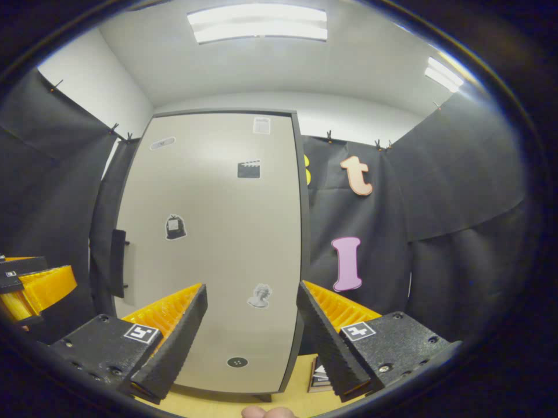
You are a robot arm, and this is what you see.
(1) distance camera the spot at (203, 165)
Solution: Roughly 0.33 meters.
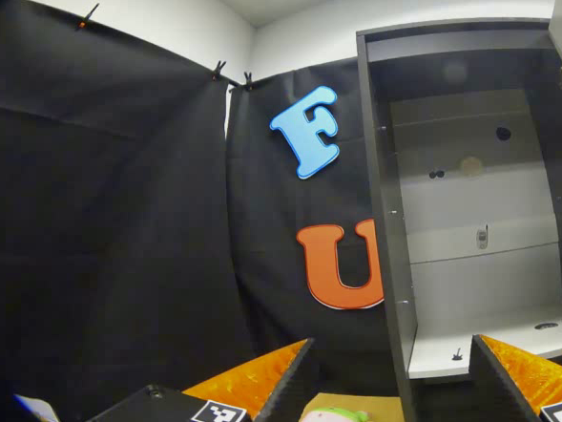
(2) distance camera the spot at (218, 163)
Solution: Roughly 1.06 meters.
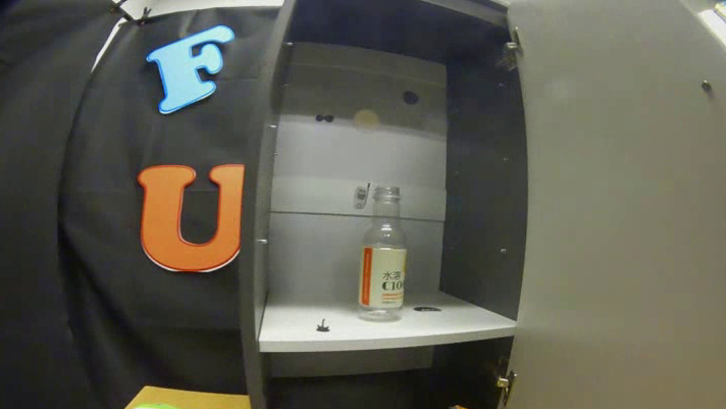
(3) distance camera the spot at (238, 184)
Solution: Roughly 0.73 meters.
